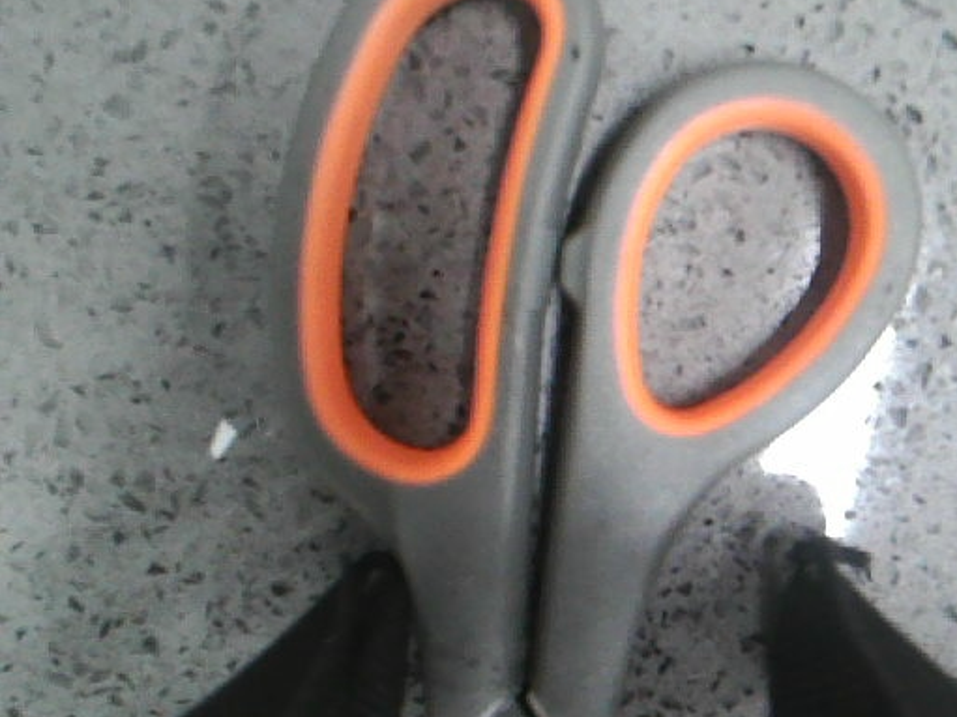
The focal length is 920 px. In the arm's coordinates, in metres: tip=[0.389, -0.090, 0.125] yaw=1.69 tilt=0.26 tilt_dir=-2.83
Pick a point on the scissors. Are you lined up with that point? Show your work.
Scissors: pixel (544, 517)
Where the gripper would land: (595, 624)
Error right in the picture ≈ -0.007 m
Error up in the picture ≈ 0.013 m
Picture right, in the arm's axes = (cos(yaw), sin(yaw)) = (cos(1.69), sin(1.69)) = (-0.119, 0.993)
Picture up, in the arm's axes = (-sin(yaw), cos(yaw)) = (-0.993, -0.119)
Move = error right × picture right + error up × picture up = -0.007 × (-0.119, 0.993) + 0.013 × (-0.993, -0.119) = (-0.012, -0.008) m
New position = tip + move = (0.389, -0.090) + (-0.012, -0.008) = (0.377, -0.098) m
Distance to move = √((-0.012)² + (-0.008)²) = 0.014 m
Lined up (within 0.02 m)? 0.014 < 0.02, so yes
